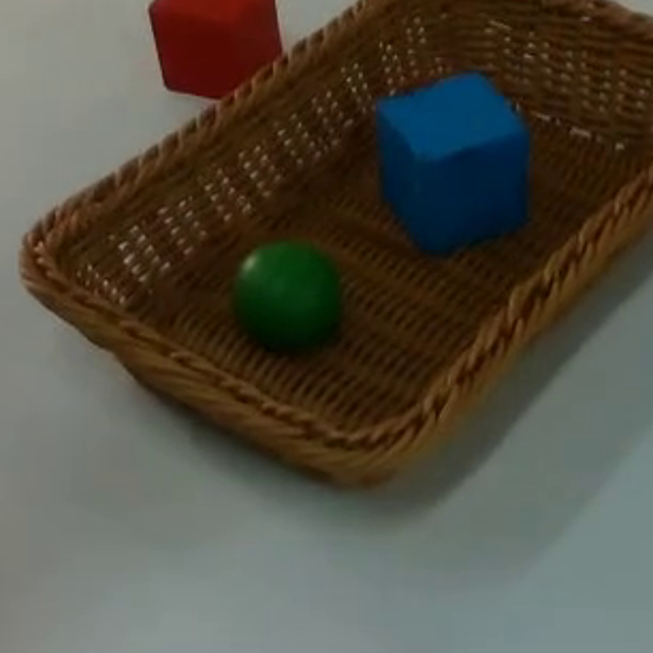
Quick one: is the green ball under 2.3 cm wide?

no

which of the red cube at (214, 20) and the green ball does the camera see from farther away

red cube

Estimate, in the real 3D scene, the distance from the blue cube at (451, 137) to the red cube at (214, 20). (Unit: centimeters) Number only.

17.8

